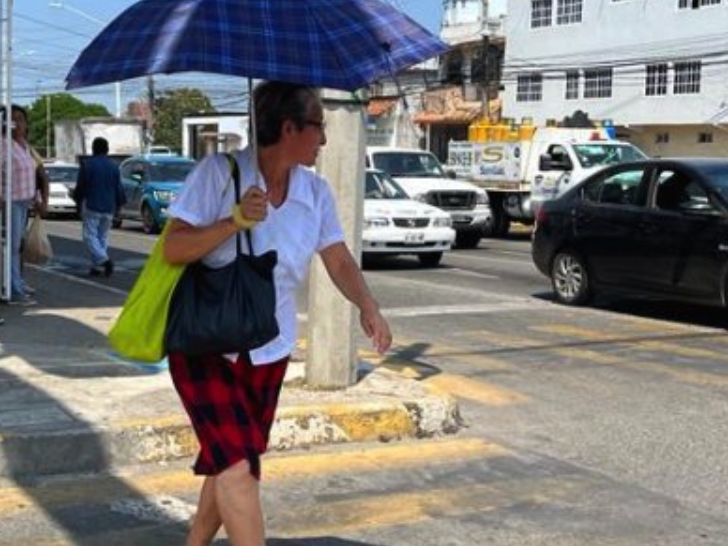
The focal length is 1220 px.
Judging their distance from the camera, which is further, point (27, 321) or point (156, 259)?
point (27, 321)

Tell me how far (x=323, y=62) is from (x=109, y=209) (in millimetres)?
11336

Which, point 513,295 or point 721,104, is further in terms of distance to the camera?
point 721,104

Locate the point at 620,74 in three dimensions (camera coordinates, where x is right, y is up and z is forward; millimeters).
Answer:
(10431, 8098, 50142)

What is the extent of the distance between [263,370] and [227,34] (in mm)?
1041

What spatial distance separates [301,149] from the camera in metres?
3.65

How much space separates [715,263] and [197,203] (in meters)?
8.04

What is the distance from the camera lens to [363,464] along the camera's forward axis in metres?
5.96

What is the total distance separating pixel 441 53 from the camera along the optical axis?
4.25m

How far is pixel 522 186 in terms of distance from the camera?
81.1 ft

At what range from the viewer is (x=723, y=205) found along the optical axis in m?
10.9

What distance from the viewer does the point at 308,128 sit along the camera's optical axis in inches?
143

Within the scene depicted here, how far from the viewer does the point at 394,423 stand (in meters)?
6.51

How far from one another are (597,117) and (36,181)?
41555 millimetres

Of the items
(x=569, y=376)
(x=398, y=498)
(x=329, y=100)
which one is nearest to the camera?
(x=398, y=498)

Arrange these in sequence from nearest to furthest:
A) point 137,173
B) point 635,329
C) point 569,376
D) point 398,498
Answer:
point 398,498
point 569,376
point 635,329
point 137,173

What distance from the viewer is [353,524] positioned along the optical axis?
4.97 m

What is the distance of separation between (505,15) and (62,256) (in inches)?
1800

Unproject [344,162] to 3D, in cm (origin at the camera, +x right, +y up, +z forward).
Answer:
(-11, 63, 696)

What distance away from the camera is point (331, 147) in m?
6.98

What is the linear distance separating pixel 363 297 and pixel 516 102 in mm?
51575

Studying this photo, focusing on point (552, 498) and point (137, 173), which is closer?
point (552, 498)

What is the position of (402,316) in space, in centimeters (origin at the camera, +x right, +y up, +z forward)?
(36, -41, 1152)
